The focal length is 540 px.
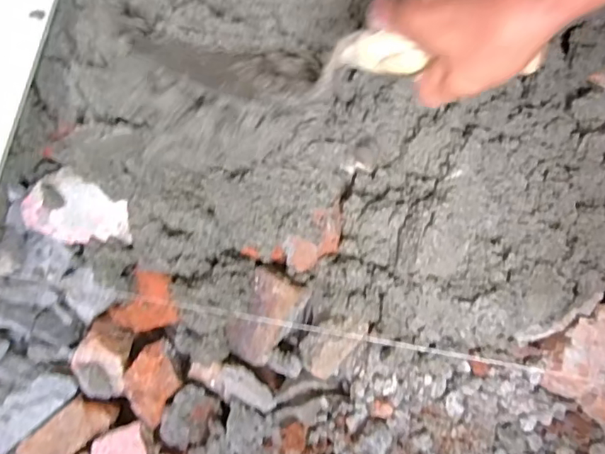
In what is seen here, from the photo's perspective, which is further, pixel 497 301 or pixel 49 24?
pixel 49 24

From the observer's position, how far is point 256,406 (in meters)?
0.424

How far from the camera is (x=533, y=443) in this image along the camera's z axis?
43.5cm

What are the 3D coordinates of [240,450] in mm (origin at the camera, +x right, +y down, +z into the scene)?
(-46, 166, 408)

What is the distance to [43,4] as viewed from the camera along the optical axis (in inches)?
17.59

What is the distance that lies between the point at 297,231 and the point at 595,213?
238 millimetres

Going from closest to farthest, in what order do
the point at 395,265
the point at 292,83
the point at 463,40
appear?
the point at 463,40
the point at 292,83
the point at 395,265

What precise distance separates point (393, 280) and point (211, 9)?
0.271 m

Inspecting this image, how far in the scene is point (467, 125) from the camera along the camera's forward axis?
43.5 centimetres

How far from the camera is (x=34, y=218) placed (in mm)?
445

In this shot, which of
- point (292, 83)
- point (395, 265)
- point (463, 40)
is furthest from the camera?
point (395, 265)

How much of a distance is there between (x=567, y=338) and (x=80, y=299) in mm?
386

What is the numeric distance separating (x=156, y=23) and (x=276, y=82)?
13.4 centimetres

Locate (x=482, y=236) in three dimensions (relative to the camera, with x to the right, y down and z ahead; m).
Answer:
(0.143, 0.007, 0.428)

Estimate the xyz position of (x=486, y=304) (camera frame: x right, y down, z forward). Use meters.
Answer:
(0.138, 0.058, 0.408)

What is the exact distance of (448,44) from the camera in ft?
1.017

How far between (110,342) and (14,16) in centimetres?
28.6

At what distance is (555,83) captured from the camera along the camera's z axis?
17.34 inches

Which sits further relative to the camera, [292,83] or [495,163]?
[495,163]

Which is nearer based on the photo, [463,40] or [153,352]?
[463,40]

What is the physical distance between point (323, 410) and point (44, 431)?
21.8cm

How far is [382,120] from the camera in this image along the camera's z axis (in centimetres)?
43.9

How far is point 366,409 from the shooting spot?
0.427 meters
